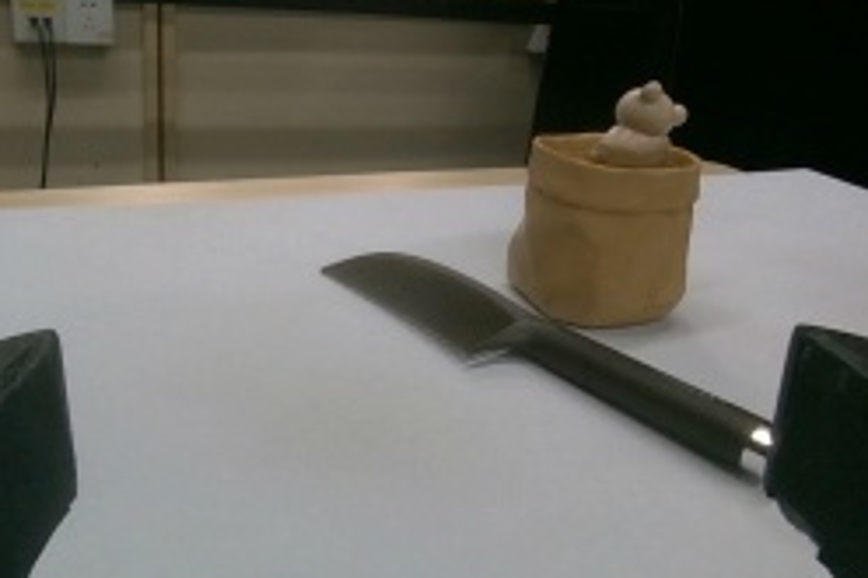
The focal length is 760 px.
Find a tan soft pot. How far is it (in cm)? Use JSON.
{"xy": [596, 250], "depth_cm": 33.6}
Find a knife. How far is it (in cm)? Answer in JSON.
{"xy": [484, 327], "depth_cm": 33.2}
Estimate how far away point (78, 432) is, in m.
0.256
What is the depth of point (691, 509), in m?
0.251
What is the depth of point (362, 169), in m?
1.761
